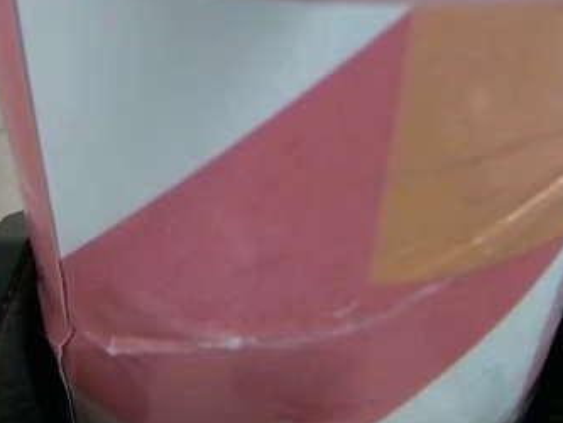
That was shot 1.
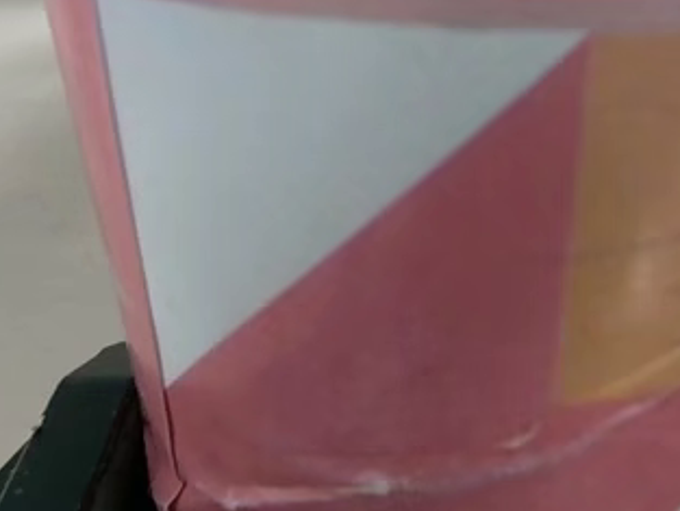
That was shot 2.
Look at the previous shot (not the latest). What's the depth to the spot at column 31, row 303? Looks like 0.070 metres.
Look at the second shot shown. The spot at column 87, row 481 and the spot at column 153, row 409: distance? I get 0.008 metres.
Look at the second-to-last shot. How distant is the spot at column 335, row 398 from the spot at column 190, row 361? My estimate is 0.013 metres.
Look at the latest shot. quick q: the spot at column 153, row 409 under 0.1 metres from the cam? yes
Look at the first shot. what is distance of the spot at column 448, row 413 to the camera The depth is 0.064 metres.
